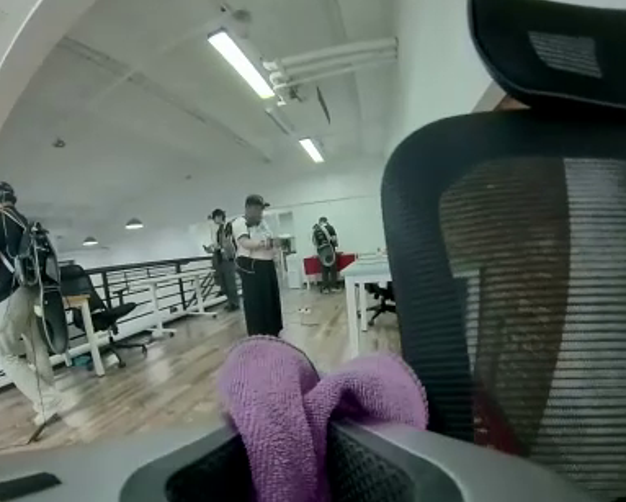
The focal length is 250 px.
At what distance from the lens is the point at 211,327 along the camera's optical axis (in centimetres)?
308.9

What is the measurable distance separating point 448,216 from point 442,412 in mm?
120

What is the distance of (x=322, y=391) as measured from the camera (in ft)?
0.267

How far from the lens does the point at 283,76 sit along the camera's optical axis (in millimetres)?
2464

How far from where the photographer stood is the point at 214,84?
286.9cm

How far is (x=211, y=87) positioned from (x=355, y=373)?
3847mm

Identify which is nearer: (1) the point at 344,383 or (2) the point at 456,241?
(1) the point at 344,383

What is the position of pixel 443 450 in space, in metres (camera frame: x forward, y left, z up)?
(0.054, -0.040, -0.057)

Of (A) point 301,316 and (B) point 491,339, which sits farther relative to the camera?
(A) point 301,316

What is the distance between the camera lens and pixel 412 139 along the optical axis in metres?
0.183

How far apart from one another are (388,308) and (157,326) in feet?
9.981

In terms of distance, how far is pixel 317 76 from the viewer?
2.486 meters

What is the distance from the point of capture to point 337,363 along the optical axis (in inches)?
71.42

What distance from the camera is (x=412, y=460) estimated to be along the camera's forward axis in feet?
0.170

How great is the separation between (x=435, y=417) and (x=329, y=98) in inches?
159.00

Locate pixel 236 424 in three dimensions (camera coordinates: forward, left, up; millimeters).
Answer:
(69, 26, -59)
